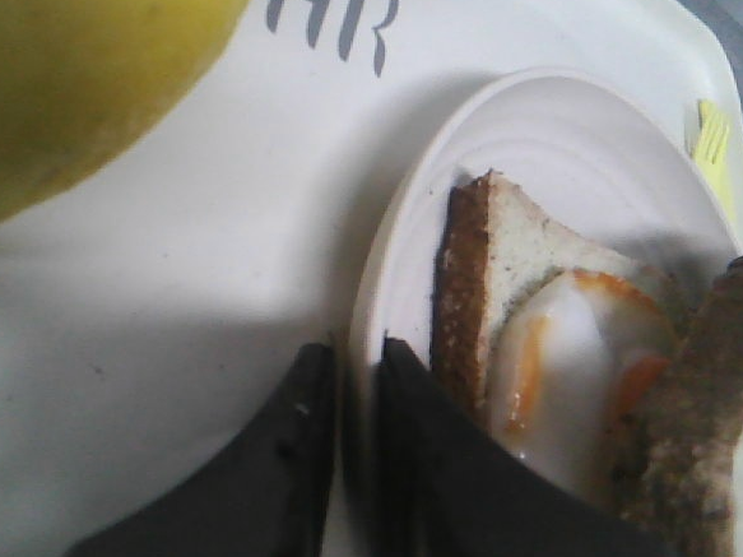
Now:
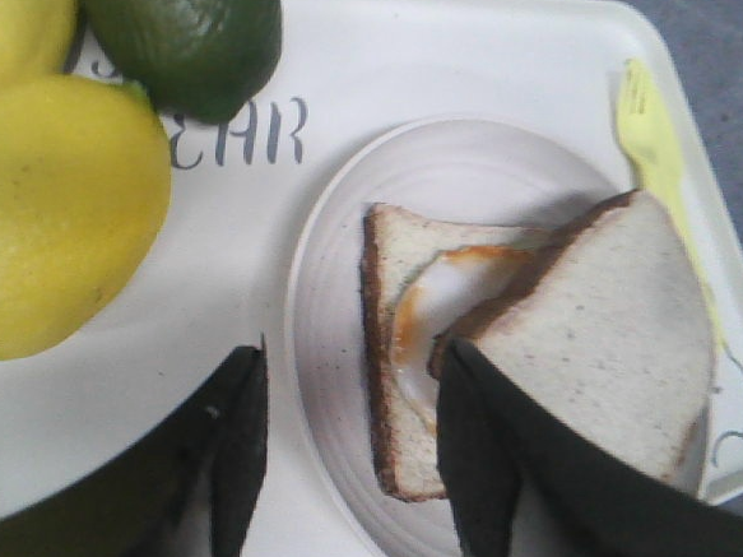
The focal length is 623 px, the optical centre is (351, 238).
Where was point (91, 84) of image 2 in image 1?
out of view
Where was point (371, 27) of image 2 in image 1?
out of view
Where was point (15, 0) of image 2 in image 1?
out of view
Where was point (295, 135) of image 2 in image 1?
[378, 32]
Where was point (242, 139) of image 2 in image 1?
[309, 5]
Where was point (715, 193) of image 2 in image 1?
out of view
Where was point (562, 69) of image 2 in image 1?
[650, 82]
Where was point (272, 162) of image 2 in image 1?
[342, 59]
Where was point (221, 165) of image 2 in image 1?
[272, 30]
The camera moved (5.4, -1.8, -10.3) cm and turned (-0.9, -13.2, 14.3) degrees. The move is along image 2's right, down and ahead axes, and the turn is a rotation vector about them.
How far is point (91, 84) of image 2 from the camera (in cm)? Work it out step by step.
Same point in image 1: out of view, so can't triangulate
Estimated depth ≈ 18.2 cm
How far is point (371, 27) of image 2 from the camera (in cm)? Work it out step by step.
Same point in image 1: out of view, so can't triangulate
Estimated depth ≈ 29.8 cm
